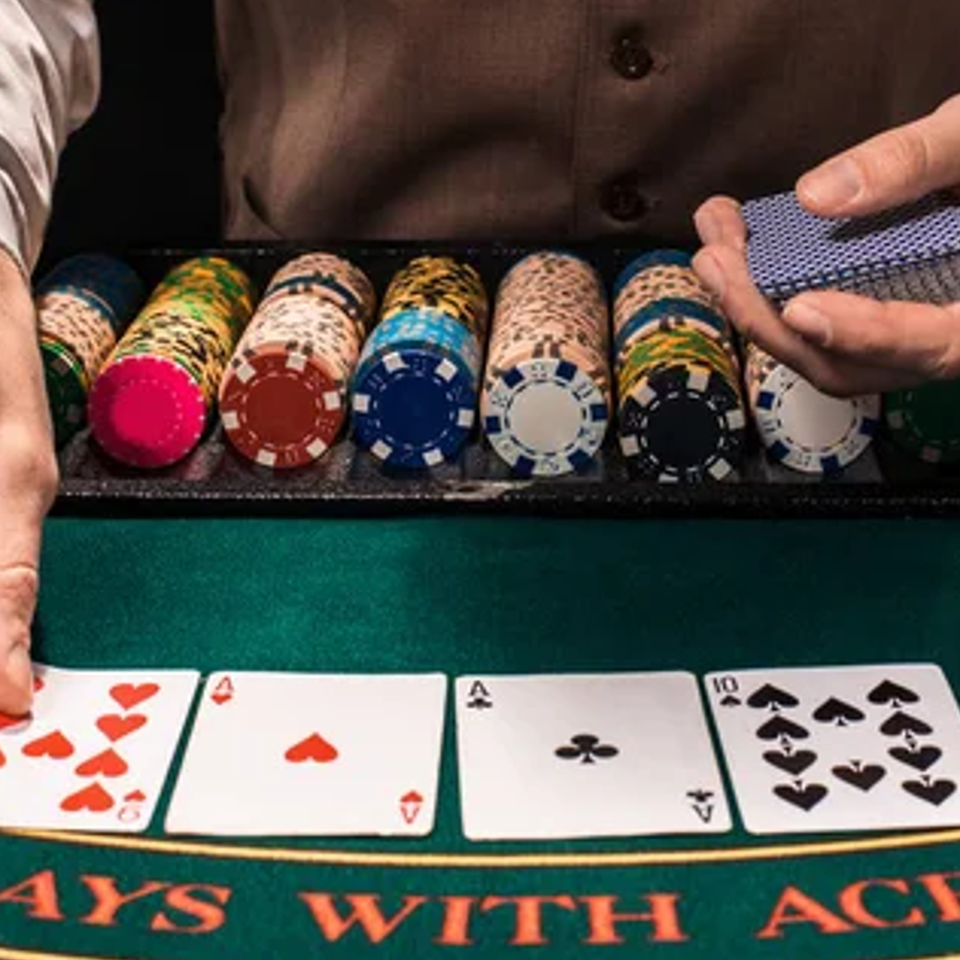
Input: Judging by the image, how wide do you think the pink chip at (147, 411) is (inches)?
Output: 1.5 inches
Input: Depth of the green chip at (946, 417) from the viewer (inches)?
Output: 36.9 inches
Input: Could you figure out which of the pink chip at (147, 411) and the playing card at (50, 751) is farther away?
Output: the pink chip
